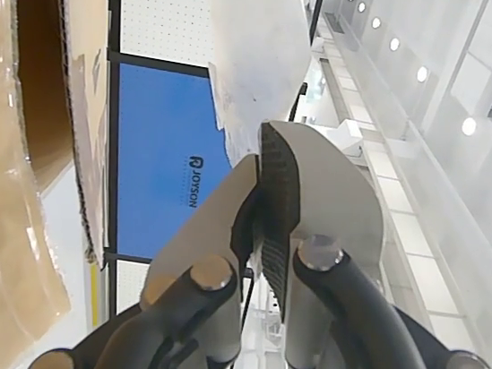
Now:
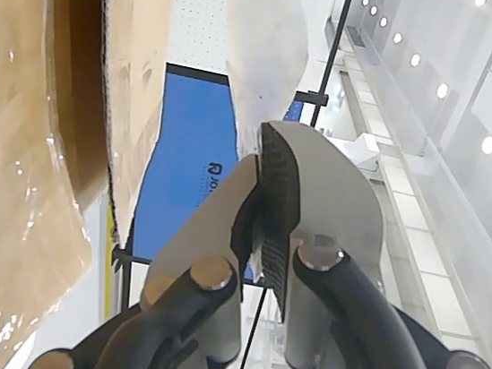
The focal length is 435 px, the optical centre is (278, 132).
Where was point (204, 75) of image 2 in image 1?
[179, 67]
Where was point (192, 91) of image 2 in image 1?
[169, 85]
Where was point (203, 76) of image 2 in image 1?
[178, 68]
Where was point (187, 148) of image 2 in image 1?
[168, 143]
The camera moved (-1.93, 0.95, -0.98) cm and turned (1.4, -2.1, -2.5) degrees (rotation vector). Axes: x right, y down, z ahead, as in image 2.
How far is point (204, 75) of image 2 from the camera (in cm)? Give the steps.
Same point in image 1: (179, 67)
Lens distortion: small
Corrected for the turn = (179, 67) rotated by (-1.4, 2.1, 2.5) degrees = (199, 74)
Shift in x = 199 − 204 = -5 px, too small to triangulate
Depth ≈ 251.1 cm
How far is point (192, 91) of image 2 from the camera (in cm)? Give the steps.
Same point in image 1: (169, 85)
Lens distortion: small
Corrected for the turn = (169, 85) rotated by (-1.4, 2.1, 2.5) degrees = (188, 92)
Shift in x = 188 − 192 = -4 px, too small to triangulate
Depth ≈ 255.7 cm
